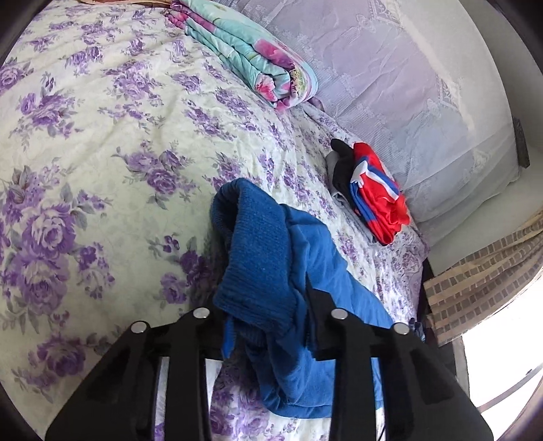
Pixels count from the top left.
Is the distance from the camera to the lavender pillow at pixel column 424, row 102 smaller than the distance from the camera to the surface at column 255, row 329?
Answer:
no
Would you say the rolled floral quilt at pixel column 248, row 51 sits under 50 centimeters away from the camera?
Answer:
yes
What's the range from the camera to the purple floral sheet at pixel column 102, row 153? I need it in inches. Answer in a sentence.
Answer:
The range from the camera to the purple floral sheet at pixel column 102, row 153 is 3.5 inches.
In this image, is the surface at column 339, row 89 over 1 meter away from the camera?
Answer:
no
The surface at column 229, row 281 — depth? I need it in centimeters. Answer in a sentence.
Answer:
The surface at column 229, row 281 appears at a camera distance of 8.7 centimeters.
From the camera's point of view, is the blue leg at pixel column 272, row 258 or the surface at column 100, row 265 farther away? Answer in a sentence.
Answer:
Between the surface at column 100, row 265 and the blue leg at pixel column 272, row 258, the greater distance from the camera belongs to the blue leg at pixel column 272, row 258.
